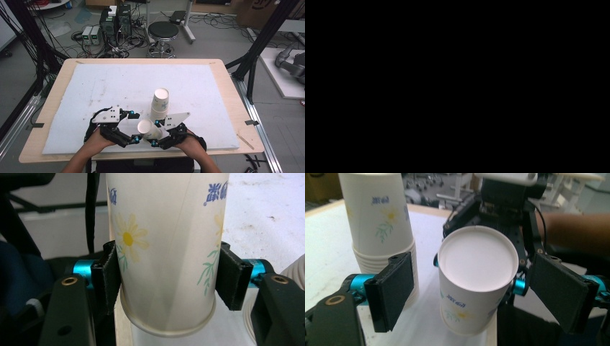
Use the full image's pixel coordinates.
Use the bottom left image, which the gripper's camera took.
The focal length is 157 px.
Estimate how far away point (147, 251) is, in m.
0.075
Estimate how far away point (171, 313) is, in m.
0.084
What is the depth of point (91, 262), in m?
0.081
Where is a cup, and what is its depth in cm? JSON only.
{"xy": [165, 245], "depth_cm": 7.2}
